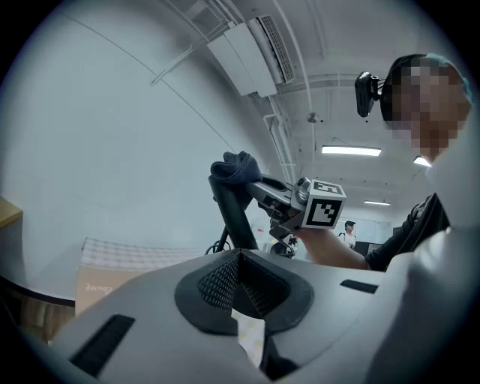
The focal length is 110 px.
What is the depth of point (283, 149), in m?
2.252
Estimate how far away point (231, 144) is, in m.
1.618
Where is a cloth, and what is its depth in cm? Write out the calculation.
Position in the image: (234, 166)
Opposite edges: (210, 169), (258, 167)
Size in pixels = sqrt((258 - 210)^2 + (169 - 167)^2) = 48 px
Actual size ≈ 8.8 cm
Depth = focal length * actual size / size in pixels = 110 * 8.8 / 48 = 20.2 cm
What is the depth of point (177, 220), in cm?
101.5
